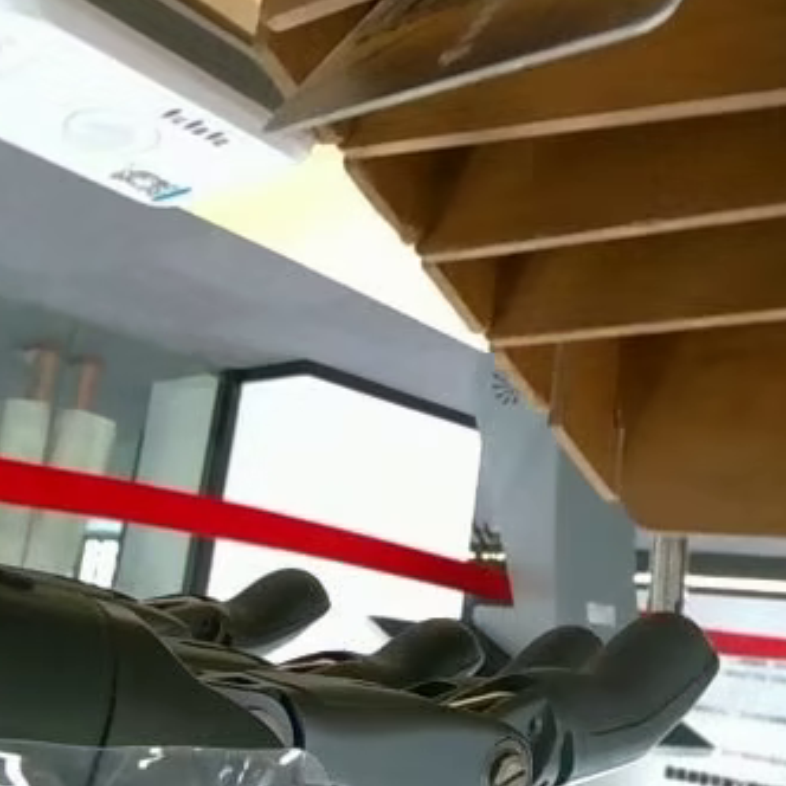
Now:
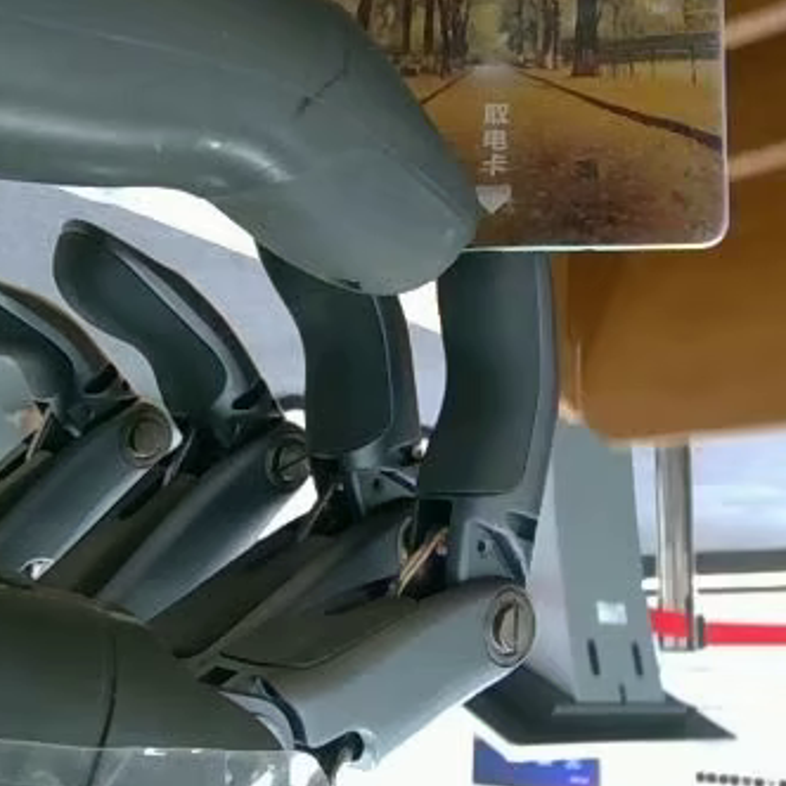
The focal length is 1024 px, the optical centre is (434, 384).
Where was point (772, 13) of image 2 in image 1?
out of view
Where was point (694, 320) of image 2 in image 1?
[732, 424]
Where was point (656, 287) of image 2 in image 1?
[698, 385]
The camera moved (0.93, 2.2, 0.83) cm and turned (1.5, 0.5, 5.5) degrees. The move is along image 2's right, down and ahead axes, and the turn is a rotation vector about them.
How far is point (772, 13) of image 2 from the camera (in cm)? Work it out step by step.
In image 1: out of view, so can't triangulate
Estimated depth ≈ 13.7 cm
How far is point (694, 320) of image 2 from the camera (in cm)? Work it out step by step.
In image 1: (732, 424)
Lens distortion: small
With the camera's turn undone = (732, 424) rotated by (-1.5, -0.5, -5.5) degrees = (726, 422)
Shift in y = 422 - 320 = 102 px
Pixels from centre = 422 - 384 = 38 px
Depth = (focal length * move down - pixels from centre * move ahead) / shift = (1024 * 2.2 - 38 * 0.83) / 102 = (2252.8 - 31.54) / 102 = 2221.26 / 102 = 21.8 cm
